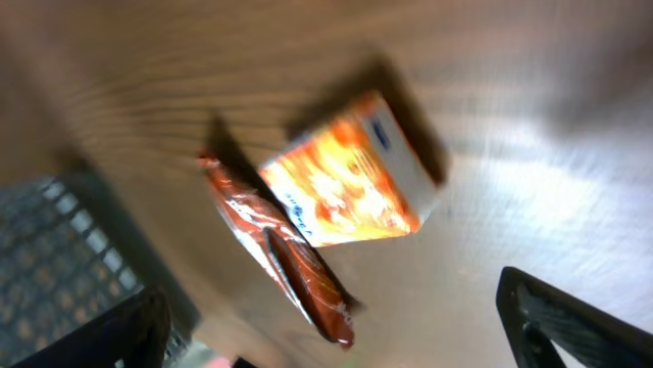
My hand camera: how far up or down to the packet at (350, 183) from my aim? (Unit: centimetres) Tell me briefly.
Just 1.8 cm up.
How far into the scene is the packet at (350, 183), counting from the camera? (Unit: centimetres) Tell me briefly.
Roughly 12.7 cm from the viewpoint.
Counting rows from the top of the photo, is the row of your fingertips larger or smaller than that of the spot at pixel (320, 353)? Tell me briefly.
The row number is smaller for the fingertips.
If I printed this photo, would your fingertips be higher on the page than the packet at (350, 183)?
No.
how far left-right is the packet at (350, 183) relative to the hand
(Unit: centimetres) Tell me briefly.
For the packet at (350, 183): 1.0 cm right.
